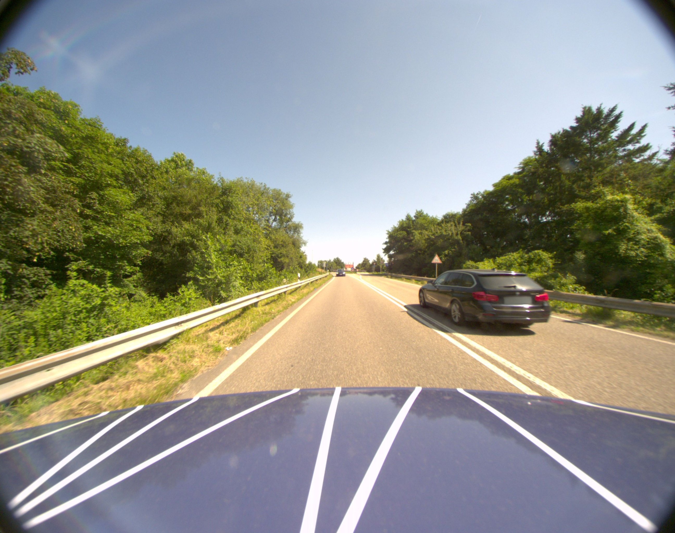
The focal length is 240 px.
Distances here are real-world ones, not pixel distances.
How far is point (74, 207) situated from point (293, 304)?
9732mm

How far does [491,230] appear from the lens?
31284mm

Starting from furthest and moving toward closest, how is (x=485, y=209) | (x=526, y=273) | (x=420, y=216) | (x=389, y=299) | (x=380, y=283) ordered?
(x=420, y=216), (x=485, y=209), (x=380, y=283), (x=526, y=273), (x=389, y=299)

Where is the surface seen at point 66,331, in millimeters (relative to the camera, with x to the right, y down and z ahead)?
(-6196, 1425, 5382)

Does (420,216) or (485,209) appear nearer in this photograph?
(485,209)

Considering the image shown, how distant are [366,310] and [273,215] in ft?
122

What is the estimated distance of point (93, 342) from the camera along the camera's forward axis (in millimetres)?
5789

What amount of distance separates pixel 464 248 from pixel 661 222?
1556cm

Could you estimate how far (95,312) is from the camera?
19.2ft

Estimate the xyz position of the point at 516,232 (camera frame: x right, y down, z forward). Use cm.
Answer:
(2185, -450, 2910)

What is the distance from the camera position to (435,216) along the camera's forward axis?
42.4m

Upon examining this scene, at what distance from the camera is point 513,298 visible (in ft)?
13.9

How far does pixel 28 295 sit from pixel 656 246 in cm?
2626

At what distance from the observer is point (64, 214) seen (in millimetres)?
9503

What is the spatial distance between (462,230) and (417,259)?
346 inches

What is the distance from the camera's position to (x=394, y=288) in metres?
19.0

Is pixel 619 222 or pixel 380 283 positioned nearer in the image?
pixel 619 222

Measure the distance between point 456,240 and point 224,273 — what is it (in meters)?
28.7

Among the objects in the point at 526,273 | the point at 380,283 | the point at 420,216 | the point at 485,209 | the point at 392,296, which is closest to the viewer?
the point at 392,296

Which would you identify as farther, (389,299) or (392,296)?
(392,296)

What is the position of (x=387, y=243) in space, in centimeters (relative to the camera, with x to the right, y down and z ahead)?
(1248, -639, 6034)

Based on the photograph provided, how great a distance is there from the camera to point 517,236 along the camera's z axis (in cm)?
2888

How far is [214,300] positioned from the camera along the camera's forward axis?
41.4 feet
